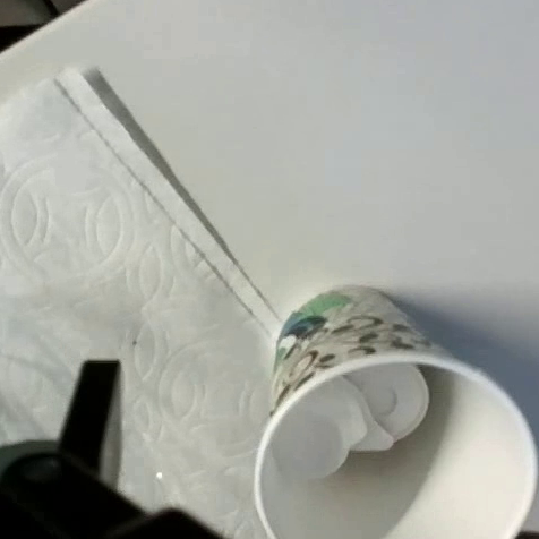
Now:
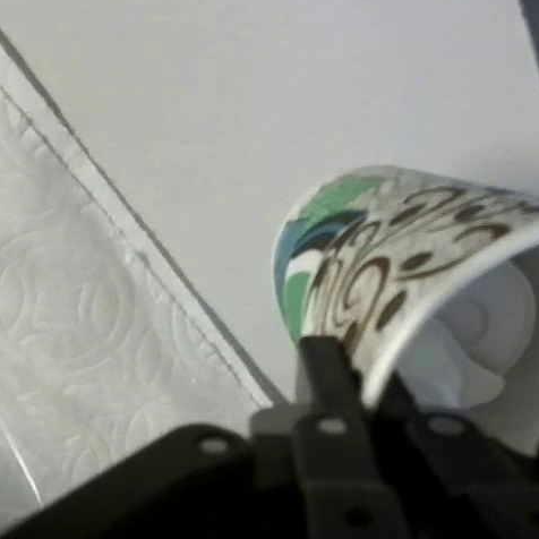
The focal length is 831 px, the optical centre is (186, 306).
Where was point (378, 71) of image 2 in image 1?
[504, 210]
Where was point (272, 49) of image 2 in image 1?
[407, 194]
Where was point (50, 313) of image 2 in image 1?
[215, 407]
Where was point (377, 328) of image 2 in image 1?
moved
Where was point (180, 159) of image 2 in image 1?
[327, 284]
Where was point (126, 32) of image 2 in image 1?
[282, 185]
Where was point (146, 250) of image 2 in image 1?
hidden
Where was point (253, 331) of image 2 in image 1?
hidden
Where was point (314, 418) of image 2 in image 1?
on the gripper
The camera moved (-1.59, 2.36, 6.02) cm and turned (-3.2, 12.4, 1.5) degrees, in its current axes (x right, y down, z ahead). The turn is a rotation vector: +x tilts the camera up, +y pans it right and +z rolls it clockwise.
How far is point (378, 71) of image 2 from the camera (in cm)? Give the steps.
Match in image 1: (504, 210)
Lens distortion: small
With the camera's turn undone = (504, 210) rotated by (3.2, -12.4, -1.5) degrees = (309, 163)
Shift in y = 163 − 71 = 92 px
Pixels from centre = 163 − 306 = -143 px
Depth = (focal length × move down − pixels from centre × move ahead) / shift = (831 × 2.36 − (-143) × 6.02) / 92 = (1961.16 − (-860.86)) / 92 = 2822.02 / 92 = 30.7 cm
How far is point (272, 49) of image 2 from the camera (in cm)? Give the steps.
Match in image 1: (407, 194)
Lens distortion: small
With the camera's turn undone = (407, 194) rotated by (3.2, -12.4, -1.5) degrees = (220, 147)
Shift in y = 147 − 49 = 98 px
Pixels from centre = 147 − 306 = -159 px
Depth = (focal length × move down − pixels from centre × move ahead) / shift = (831 × 2.36 − (-159) × 6.02) / 98 = (1961.16 − (-957.18)) / 98 = 2918.34 / 98 = 29.8 cm
